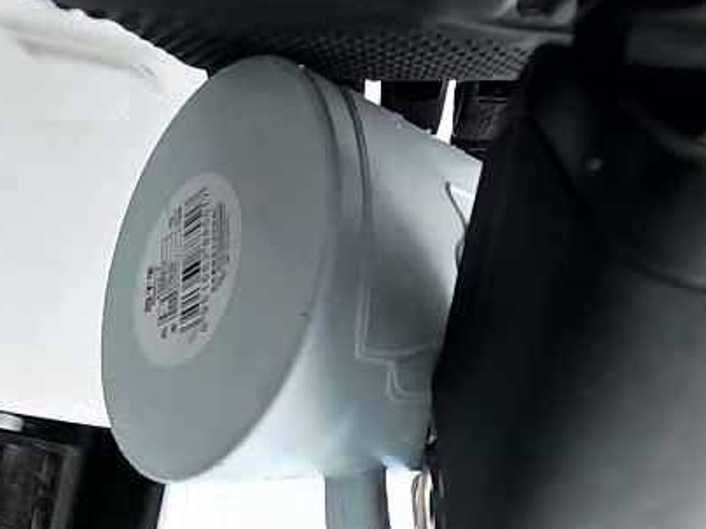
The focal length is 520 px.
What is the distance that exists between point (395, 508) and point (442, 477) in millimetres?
17

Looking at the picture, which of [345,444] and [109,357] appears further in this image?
[109,357]

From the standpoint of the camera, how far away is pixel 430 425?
0.251 ft

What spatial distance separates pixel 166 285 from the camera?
0.089 m

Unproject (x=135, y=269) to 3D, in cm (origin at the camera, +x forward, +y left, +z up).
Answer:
(9.9, 4.0, -0.1)

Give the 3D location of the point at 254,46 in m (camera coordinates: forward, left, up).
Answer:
(0.084, 0.016, 0.036)

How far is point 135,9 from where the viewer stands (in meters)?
0.062

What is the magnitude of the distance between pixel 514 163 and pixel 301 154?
31 mm

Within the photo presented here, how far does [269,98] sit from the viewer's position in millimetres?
80

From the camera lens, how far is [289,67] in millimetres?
79

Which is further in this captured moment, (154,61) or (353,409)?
(154,61)

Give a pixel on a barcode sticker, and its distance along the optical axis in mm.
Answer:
[187, 266], 86 mm

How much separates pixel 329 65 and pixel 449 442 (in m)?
0.062

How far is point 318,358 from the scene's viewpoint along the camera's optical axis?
0.215 feet

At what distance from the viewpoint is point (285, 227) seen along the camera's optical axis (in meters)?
0.071

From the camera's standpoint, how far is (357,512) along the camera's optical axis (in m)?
0.081

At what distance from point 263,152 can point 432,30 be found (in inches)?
1.19
